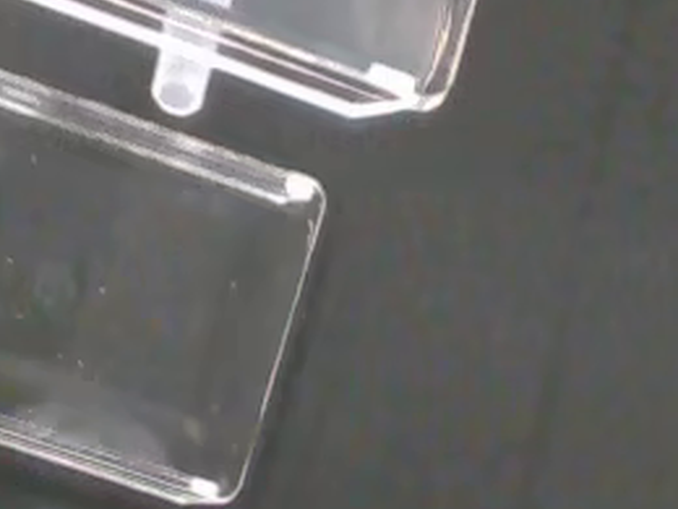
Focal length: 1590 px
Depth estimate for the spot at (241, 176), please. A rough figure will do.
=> 17 inches
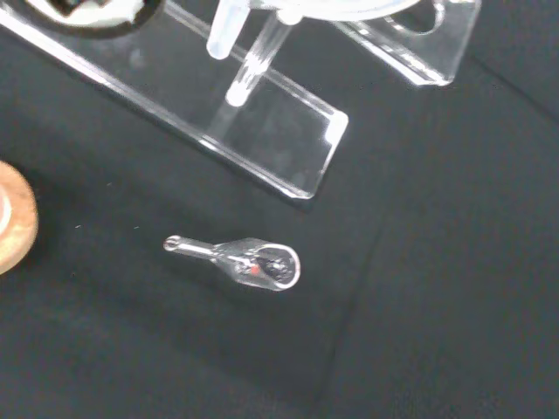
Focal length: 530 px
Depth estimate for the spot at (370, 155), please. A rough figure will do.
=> 20 inches
